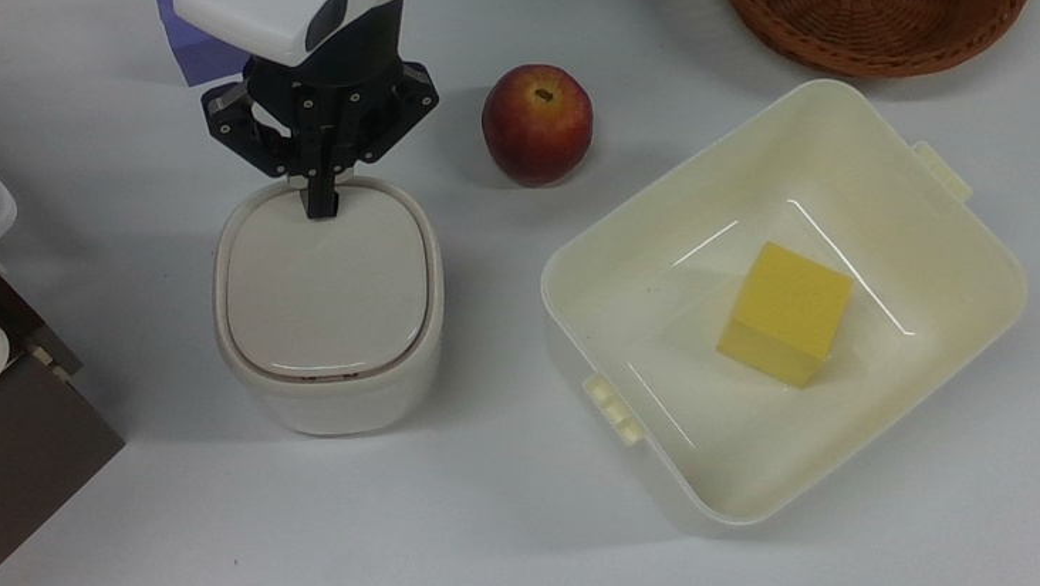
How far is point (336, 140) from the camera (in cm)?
68.3
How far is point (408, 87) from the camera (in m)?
0.691
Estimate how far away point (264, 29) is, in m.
0.537
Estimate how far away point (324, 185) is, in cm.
71.9
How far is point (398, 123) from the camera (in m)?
0.696
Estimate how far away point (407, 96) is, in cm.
69.4
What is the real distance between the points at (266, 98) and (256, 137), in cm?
3.0
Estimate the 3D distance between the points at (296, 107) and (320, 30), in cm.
10.6
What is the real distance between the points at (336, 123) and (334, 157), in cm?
2.7
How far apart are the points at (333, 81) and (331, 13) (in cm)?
7.0
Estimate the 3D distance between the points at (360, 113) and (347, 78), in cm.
5.0
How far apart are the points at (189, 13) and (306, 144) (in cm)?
14.5
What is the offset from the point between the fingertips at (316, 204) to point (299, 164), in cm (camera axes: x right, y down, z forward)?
-0.3, -2.4, -4.7
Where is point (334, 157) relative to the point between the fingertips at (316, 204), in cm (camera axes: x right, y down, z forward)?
1.6, -2.8, -4.3
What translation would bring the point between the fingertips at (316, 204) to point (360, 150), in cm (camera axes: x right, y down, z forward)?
3.0, -3.2, -3.7
